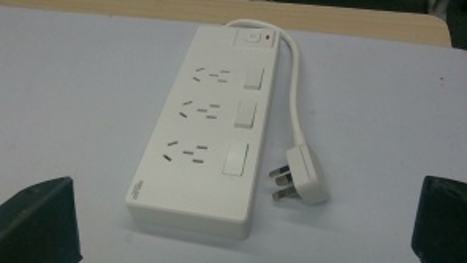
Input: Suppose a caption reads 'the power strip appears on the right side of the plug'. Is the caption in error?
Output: yes
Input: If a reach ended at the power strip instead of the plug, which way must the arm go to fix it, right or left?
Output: right
